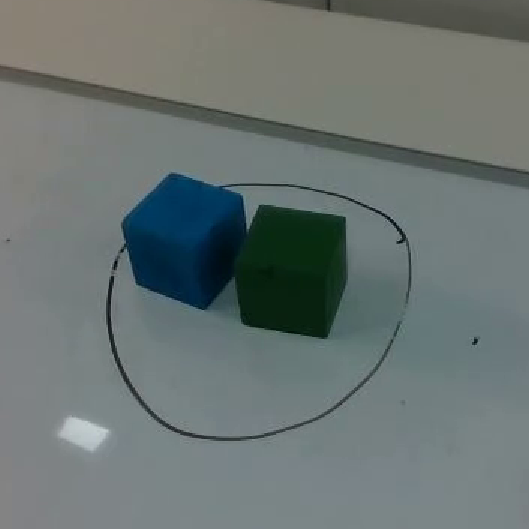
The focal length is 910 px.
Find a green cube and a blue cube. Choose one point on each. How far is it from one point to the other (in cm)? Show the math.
Green cube: at (292, 270), depth ≈ 46.5 cm
Blue cube: at (182, 237), depth ≈ 48.5 cm
Difference across the image ≈ 6.2 cm
Depth difference = 48.5 − 46.5 = 2.0 cm
Total distance = √(difference across the image² + depth difference²) = √(6.2² + 2.0²) = 6.5 cm
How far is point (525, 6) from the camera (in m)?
0.723
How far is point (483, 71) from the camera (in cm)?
67.6
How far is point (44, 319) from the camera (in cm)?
52.3
